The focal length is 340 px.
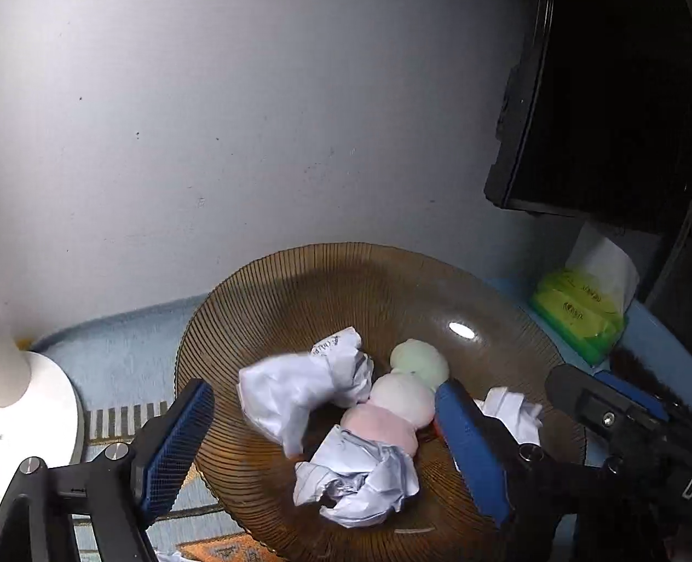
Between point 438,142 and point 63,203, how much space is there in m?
0.312

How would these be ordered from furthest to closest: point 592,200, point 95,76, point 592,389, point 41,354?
point 592,200 > point 41,354 > point 95,76 > point 592,389

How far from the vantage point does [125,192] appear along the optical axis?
0.630 ft

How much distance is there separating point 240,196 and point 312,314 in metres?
0.116

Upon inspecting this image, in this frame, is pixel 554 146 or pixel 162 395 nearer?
pixel 554 146

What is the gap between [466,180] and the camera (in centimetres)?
32.1

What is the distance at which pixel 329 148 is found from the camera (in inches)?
9.62

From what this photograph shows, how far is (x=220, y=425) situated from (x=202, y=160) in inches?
6.81

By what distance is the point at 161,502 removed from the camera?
2.32 inches

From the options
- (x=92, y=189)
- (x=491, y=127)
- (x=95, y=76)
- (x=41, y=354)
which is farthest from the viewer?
(x=491, y=127)

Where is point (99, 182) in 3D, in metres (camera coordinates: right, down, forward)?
(-0.167, -0.070, 0.178)

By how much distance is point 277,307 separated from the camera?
0.268 metres

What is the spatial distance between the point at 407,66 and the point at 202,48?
0.156 m

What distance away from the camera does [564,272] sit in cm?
39.7

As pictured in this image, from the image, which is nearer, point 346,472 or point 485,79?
point 346,472

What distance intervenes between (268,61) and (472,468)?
0.795 ft

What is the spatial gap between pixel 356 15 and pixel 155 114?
15.7cm

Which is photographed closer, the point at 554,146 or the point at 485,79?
the point at 554,146

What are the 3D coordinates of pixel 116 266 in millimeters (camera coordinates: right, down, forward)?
(-177, -13, 216)

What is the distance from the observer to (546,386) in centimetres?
12.4

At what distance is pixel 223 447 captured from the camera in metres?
0.152

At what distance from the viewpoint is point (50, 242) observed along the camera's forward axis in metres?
0.176

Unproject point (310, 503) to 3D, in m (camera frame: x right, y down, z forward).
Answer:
(-0.016, 0.115, 0.147)
